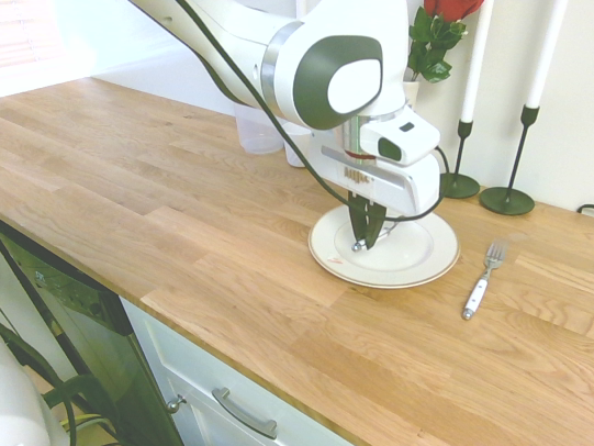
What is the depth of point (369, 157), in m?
0.522
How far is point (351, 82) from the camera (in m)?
0.396
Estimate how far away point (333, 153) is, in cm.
57.7
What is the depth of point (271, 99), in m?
0.414
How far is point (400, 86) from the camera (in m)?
0.474
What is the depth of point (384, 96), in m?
0.465
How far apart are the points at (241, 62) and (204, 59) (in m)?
0.046
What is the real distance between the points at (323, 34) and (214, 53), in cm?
12.2
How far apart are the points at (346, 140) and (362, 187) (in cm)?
8.0
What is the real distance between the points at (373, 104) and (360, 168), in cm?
9.9
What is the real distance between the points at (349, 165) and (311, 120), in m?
0.163
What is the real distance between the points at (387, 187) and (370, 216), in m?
0.072
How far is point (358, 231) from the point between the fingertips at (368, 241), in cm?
2.5
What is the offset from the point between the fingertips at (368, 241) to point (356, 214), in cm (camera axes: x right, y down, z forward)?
-2.0, -3.6, -3.1
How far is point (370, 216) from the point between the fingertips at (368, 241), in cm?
5.9
